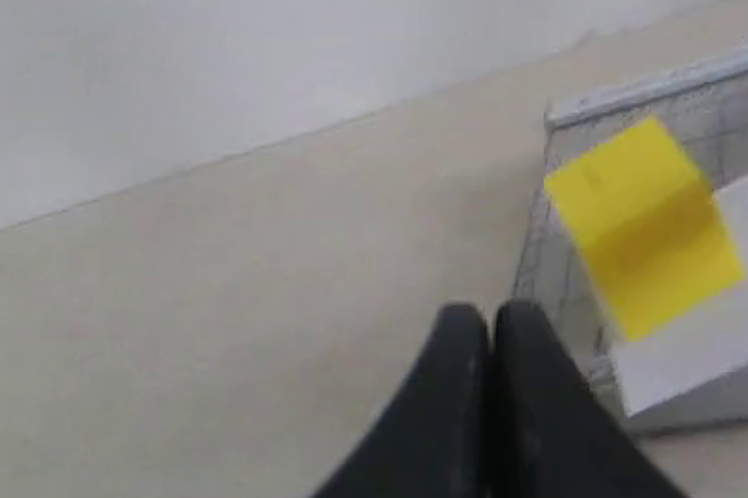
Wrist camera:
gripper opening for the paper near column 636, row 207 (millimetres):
62
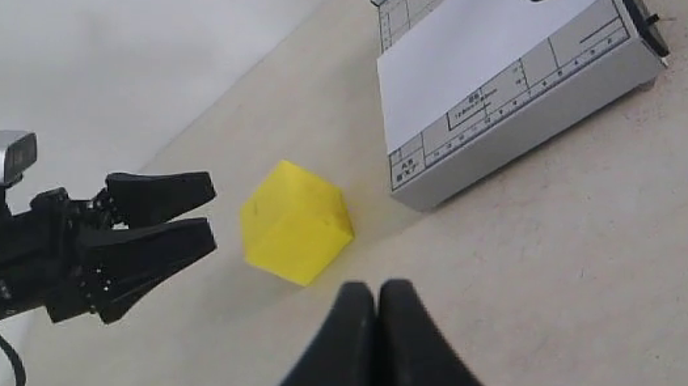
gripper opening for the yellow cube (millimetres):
82
